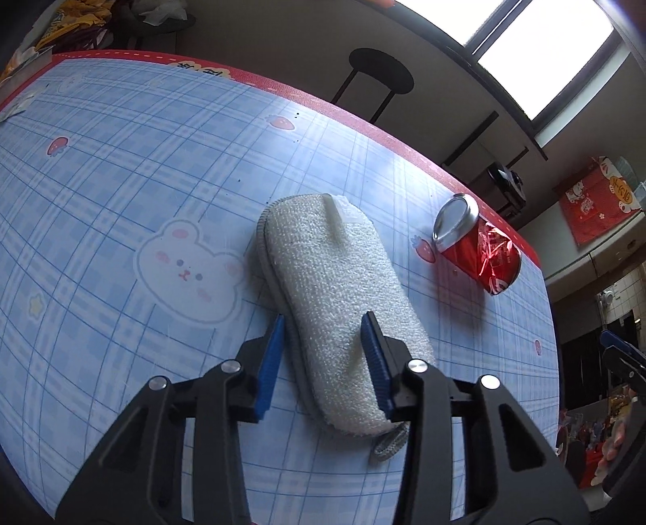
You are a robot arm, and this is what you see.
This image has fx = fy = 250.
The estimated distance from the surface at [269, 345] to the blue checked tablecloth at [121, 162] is seventeen centimetres.
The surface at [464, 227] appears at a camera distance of eighteen centimetres.
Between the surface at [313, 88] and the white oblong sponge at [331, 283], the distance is one hundred six centimetres.
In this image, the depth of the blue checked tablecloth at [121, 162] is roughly thirteen centimetres.
